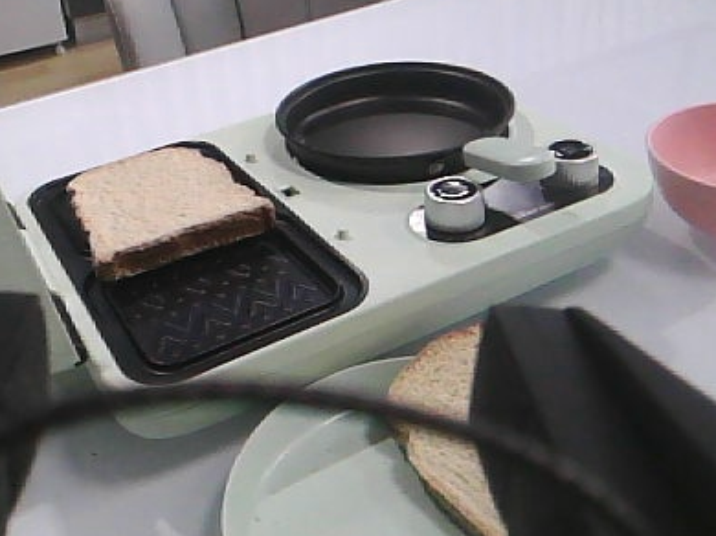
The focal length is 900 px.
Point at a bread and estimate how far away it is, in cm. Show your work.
Pixel: (153, 208)
Opposite edges: (86, 231), (236, 181)
Apparent size = √((236 − 86)² + (231 − 181)²) = 158 px
Actual size ≈ 9.5 cm
Depth = focal length × actual size ÷ apparent size = 900 × 9.5 ÷ 158 = 54.1 cm
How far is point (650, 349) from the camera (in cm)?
49.0
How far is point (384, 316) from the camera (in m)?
0.462
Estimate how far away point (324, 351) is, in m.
0.451
